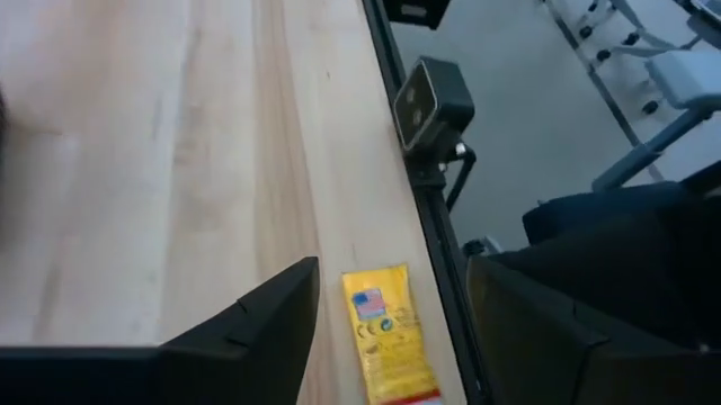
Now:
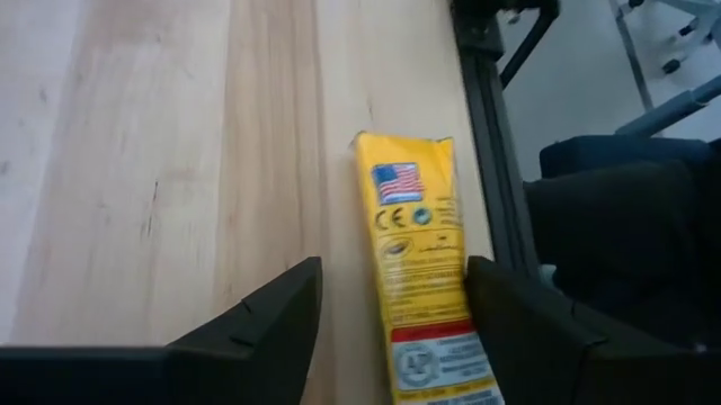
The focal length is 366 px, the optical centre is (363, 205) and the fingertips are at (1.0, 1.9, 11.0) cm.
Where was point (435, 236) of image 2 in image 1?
[396, 337]
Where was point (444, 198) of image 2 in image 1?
[400, 309]
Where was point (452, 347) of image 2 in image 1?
out of view
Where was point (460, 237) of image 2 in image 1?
[414, 335]
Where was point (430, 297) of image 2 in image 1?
[398, 379]
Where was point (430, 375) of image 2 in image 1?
out of view
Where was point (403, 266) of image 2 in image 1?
[377, 360]
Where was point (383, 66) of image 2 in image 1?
[359, 215]
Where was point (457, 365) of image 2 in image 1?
out of view
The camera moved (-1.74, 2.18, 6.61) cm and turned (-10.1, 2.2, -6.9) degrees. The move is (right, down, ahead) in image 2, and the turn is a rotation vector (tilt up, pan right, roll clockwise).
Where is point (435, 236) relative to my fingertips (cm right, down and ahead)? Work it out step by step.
Match in image 1: (396, 337)
Lens distortion: small
Without the rotation = (396, 337) rotated by (10.1, -2.2, 6.9) degrees = (369, 270)
Parallax in x = 369 - 435 = -66 px
Pixels from centre = 369 - 363 = 6 px
Depth = (focal length * move right - pixels from centre * move ahead) / parallax = (366 * (-1.74) - 6 * 6.61) / (-66) = (-636.84 - 39.66) / (-66) = -676.5 / (-66) = 10.2 cm
Right of the camera = (x - centre x) * depth / focal length = (435 - 363) * 10.2 / 366 = 2.0 cm
Down from the camera = (y - centre y) * depth / focal length = (236 - 205) * 10.2 / 366 = 0.9 cm
Offset = (right, down, depth) - fingertips = (2.0, 0.9, 10.2) - (1.0, 1.9, 11.0) = (1.0, -1.0, -0.8) cm
Between the fingers? maybe
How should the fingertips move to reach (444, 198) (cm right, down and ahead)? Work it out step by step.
Match in image 1: (400, 309)
Lens distortion: small
Without the rotation = (400, 309) rotated by (10.1, -2.2, 6.9) degrees = (376, 245)
Parallax in x = 376 - 444 = -68 px
Pixels from centre = 376 - 363 = 13 px
Depth = (focal length * move right - pixels from centre * move ahead) / parallax = (366 * (-1.74) - 13 * 6.61) / (-68) = (-636.84 - 85.93) / (-68) = -722.77 / (-68) = 10.6 cm
Right of the camera = (x - centre x) * depth / focal length = (444 - 363) * 10.6 / 366 = 2.3 cm
Down from the camera = (y - centre y) * depth / focal length = (198 - 205) * 10.6 / 366 = -0.2 cm
Offset = (right, down, depth) - fingertips = (2.3, -0.2, 10.6) - (1.0, 1.9, 11.0) = (1.3, -2.1, -0.4) cm
Between the fingers? no
